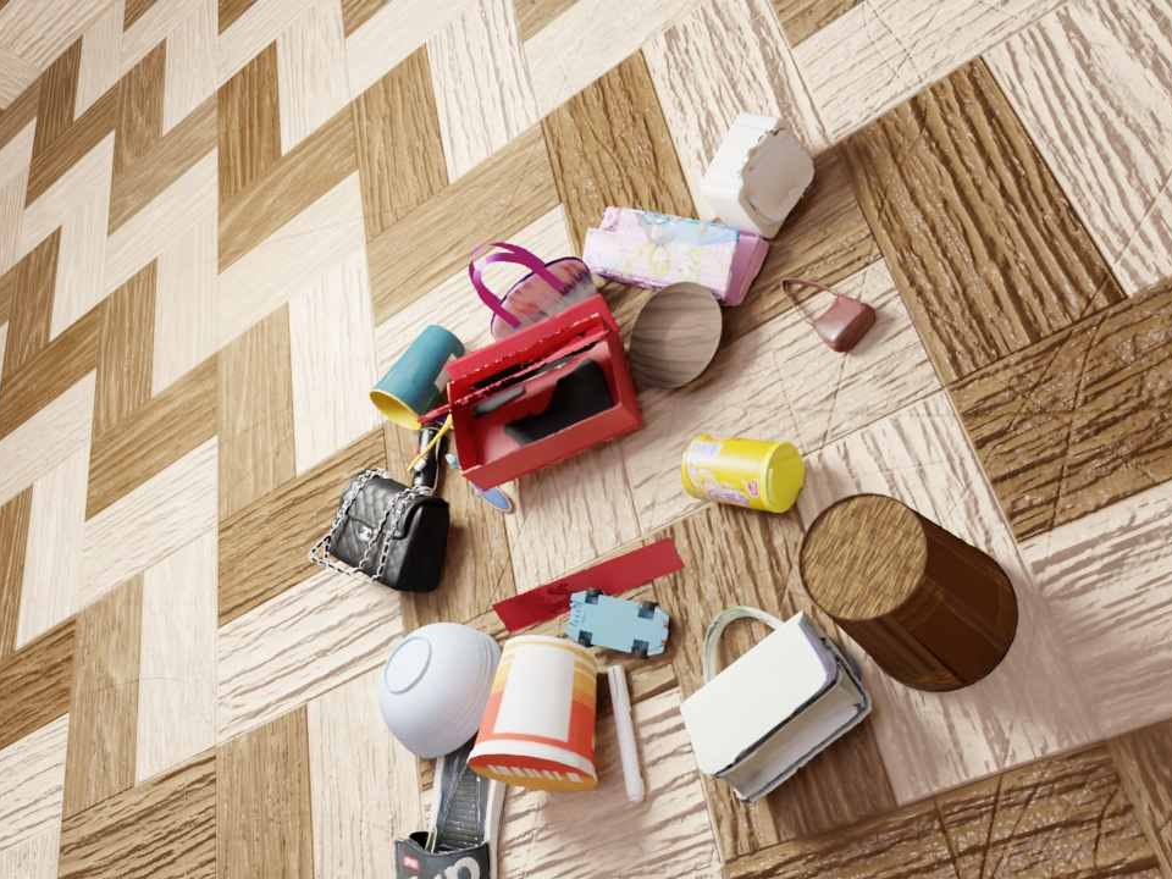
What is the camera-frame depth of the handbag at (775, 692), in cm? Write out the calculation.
Edges: (698, 768), (845, 653)
True span across the line of sight ≈ 16.6 cm
Span in pixels = √((845 − 698)² + (768 − 653)²) = 187 px
Focal length ≈ 1120 px
Distance = focal length × true span ÷ span in pixels = 1120 × 16.6 ÷ 187 = 99.4 cm
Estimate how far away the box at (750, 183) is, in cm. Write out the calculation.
Edges: (782, 120), (723, 222)
True span across the line of sight ≈ 12.4 cm
Span in pixels = √((782 − 723)² + (222 − 120)²) = 118 px
Distance = focal length × true span ÷ span in pixels = 1120 × 12.4 ÷ 118 = 117.7 cm
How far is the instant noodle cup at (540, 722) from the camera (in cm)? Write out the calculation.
Edges: (532, 635), (532, 789)
True span across the line of sight ≈ 15.1 cm
Span in pixels = 789 − 635 = 154 px
Distance = focal length × true span ÷ span in pixels = 1120 × 15.1 ÷ 154 = 109.8 cm
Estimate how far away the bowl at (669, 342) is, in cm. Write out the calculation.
Edges: (675, 283), (675, 388)
True span across the line of sight ≈ 11.4 cm
Span in pixels = 388 − 283 = 105 px
Distance = focal length × true span ÷ span in pixels = 1120 × 11.4 ÷ 105 = 121.6 cm
